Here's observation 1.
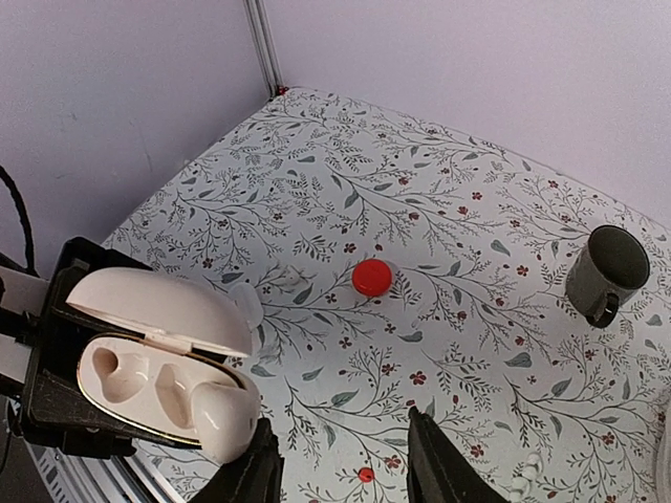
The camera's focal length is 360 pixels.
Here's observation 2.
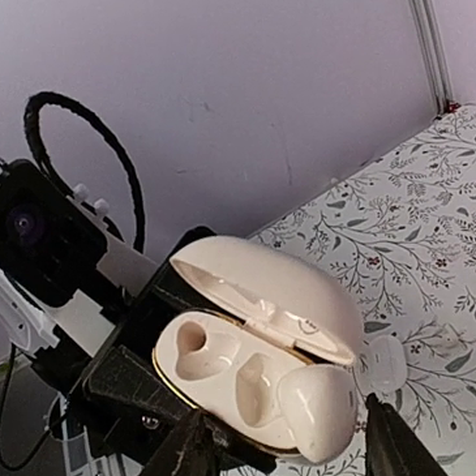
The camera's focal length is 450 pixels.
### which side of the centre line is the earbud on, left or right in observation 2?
right

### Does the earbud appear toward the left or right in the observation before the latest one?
left

